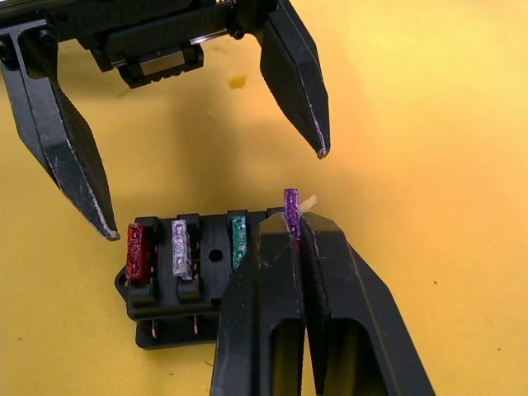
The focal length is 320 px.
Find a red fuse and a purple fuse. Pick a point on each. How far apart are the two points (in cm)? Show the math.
Red fuse: pixel (138, 256), depth ≈ 11.1 cm
Purple fuse: pixel (292, 214), depth ≈ 9.8 cm
Difference in the image plane ≈ 5.4 cm
Depth difference = 11.1 − 9.8 = 1.3 cm
Distance = √(difference in the image plane² + depth difference²) = √(5.4² + 1.3²) = 5.6 cm
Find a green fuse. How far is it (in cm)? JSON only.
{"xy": [239, 220], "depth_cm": 12.7}
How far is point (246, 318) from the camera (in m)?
0.060
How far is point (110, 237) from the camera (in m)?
0.103
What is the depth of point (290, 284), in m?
0.064
